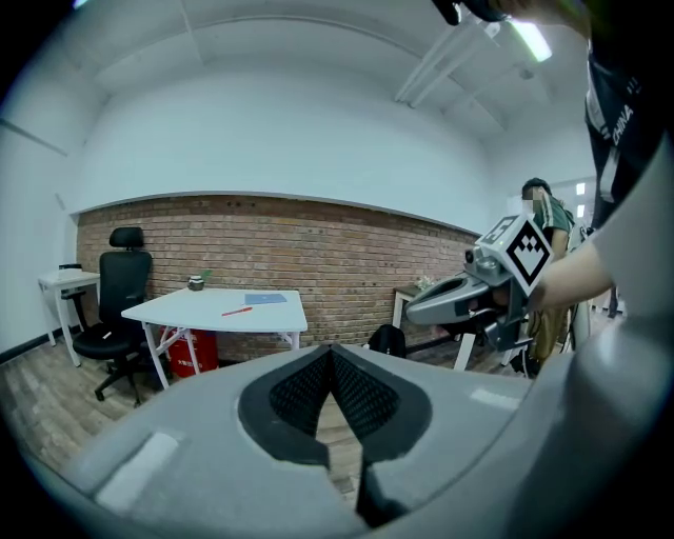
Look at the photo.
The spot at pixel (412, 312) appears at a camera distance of 7.2 inches.
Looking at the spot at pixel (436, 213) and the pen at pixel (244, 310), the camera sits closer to the pen at pixel (244, 310).
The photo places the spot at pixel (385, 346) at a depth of 48.6 inches.
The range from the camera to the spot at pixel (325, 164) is 43.4 inches.
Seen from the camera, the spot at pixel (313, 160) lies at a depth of 42.4 inches.
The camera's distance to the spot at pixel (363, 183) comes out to 46.5 inches.
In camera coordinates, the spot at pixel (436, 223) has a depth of 61.4 inches.
